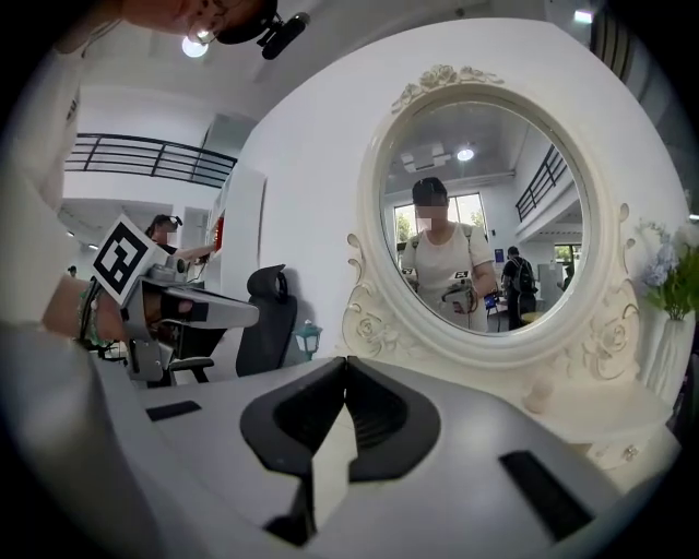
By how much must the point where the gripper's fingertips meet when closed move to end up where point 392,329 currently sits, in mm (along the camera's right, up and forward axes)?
(100, -64, 241)

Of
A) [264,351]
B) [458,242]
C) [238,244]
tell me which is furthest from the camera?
[238,244]

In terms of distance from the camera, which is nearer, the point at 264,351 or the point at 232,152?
the point at 264,351

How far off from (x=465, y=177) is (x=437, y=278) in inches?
9.26

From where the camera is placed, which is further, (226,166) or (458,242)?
(226,166)

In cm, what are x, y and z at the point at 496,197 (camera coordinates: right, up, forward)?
(29.4, 15.9, 24.8)

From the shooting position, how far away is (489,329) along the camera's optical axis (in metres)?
0.24

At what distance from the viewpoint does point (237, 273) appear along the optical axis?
37.34 inches

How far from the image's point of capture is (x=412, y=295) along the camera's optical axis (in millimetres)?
322

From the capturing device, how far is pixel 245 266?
99.2 cm

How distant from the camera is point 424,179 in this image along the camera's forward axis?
33.6 centimetres

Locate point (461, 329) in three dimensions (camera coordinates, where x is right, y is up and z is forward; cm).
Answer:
(21.2, -10.2, 27.3)

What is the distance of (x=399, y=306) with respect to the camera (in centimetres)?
32.5

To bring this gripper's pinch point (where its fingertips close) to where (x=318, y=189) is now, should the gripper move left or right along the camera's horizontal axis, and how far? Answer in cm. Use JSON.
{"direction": "left", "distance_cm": 12.0}

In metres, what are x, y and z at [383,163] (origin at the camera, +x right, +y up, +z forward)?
(0.086, 0.289, 0.369)

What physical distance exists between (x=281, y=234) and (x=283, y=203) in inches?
7.50

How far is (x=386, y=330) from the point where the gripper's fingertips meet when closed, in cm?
27.3

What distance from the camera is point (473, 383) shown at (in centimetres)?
23.5

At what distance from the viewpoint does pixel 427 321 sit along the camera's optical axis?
0.29 m

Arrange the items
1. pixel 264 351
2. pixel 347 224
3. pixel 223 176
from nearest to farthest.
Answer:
pixel 347 224 < pixel 264 351 < pixel 223 176

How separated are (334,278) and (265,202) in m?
0.92

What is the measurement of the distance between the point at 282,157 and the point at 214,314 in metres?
1.26

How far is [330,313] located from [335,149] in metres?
0.62

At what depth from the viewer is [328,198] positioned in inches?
22.11

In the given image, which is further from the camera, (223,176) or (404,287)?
(223,176)

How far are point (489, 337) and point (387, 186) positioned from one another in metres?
0.40

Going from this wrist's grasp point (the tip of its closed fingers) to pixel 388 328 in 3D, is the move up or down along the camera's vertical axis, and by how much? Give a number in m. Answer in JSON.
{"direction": "down", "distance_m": 0.063}
